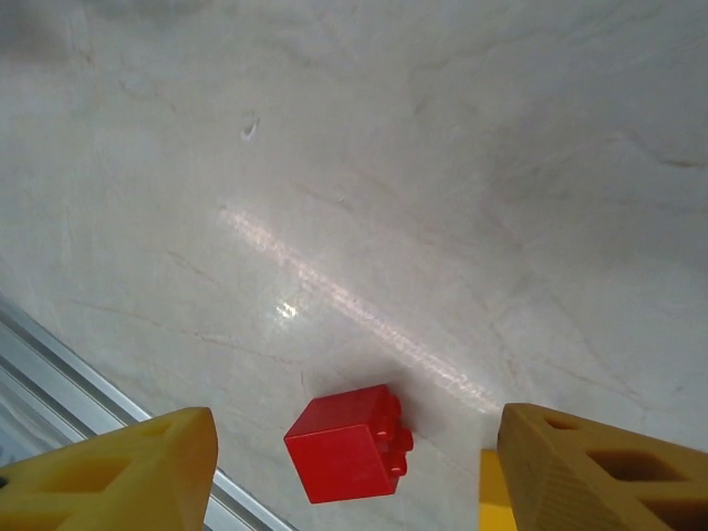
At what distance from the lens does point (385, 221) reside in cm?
17.6

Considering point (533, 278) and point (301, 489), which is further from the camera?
point (301, 489)

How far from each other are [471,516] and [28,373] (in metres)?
0.265

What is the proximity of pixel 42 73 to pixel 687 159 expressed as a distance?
0.276 m

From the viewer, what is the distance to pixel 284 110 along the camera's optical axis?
178mm

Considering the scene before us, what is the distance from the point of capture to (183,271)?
0.694 ft

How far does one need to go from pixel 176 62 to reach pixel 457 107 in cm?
12.2

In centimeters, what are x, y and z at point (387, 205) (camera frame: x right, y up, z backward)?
(1.6, 2.5, -17.4)

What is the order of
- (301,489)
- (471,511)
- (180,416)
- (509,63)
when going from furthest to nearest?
(301,489) → (471,511) → (509,63) → (180,416)

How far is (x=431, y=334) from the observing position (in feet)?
0.592

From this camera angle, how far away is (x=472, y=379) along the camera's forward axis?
0.179 meters

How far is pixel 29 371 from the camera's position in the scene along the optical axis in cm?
26.2

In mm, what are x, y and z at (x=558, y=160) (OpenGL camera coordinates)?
(74, 37, -152)

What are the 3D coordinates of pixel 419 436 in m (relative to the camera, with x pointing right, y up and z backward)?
(0.032, -0.075, -0.193)

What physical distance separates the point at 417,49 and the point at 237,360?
0.159 metres

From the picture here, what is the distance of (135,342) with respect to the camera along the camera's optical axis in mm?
231

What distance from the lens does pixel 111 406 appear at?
24.8 cm

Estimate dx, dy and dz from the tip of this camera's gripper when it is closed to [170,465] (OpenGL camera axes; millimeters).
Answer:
(-31, 2, 20)

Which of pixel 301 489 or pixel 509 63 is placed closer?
pixel 509 63

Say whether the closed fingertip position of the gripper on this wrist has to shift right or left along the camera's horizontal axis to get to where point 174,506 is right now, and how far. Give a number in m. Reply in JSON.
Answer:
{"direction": "left", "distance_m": 0.031}

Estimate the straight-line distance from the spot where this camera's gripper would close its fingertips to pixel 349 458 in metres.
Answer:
0.086

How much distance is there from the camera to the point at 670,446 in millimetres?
70

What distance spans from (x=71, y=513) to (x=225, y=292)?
0.153m

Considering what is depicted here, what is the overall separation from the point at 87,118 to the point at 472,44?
0.179 meters

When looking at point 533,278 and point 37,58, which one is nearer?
point 533,278

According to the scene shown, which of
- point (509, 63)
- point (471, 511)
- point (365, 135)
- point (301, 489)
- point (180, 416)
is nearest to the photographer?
point (180, 416)

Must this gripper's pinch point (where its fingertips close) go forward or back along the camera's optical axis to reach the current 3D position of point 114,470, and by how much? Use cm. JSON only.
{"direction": "back", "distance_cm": 2.3}
